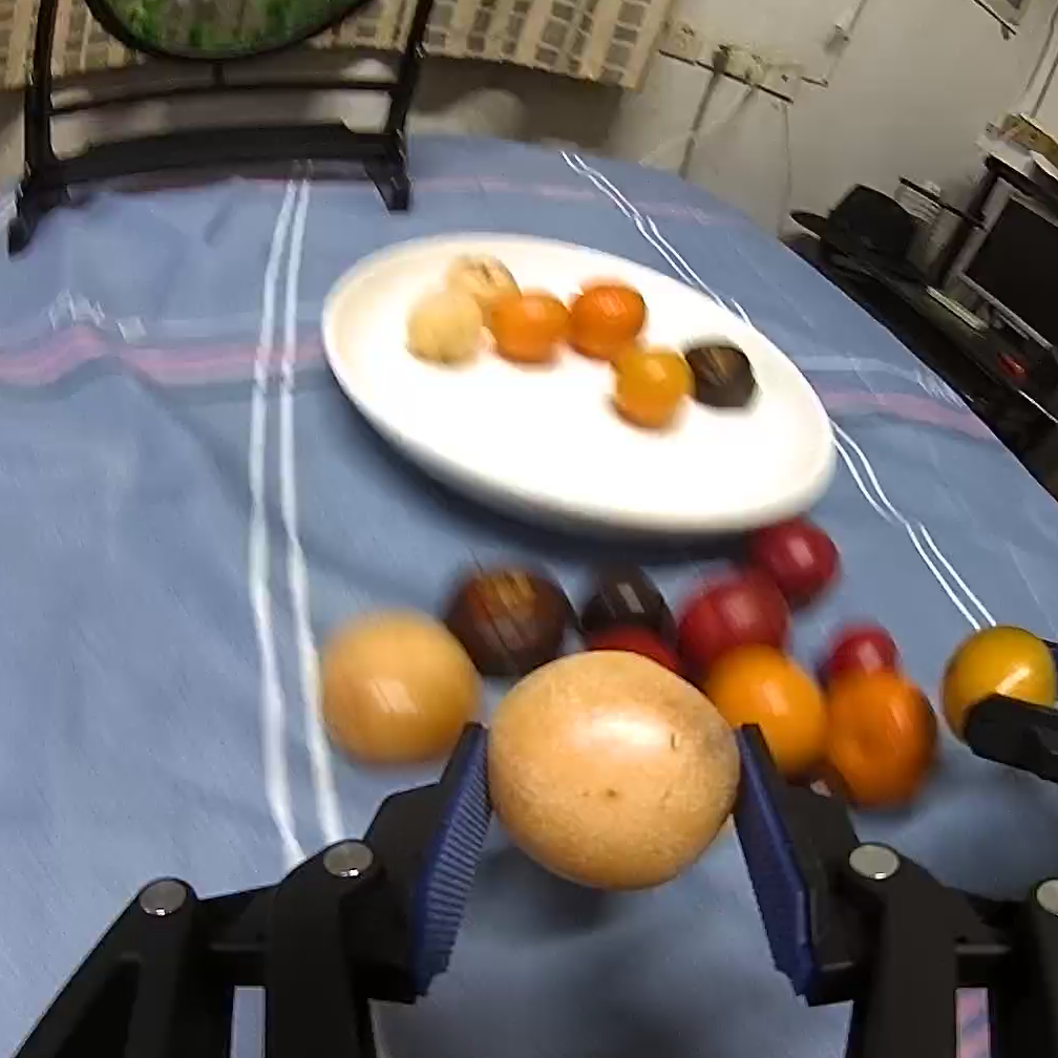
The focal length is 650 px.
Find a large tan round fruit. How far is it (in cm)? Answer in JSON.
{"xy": [613, 769], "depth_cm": 9.9}
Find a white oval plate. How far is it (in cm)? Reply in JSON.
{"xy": [568, 463], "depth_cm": 27.4}
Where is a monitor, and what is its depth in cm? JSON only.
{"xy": [1050, 274], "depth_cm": 113.1}
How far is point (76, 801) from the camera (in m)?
0.122
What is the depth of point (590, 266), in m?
0.381
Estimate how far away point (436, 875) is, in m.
0.077
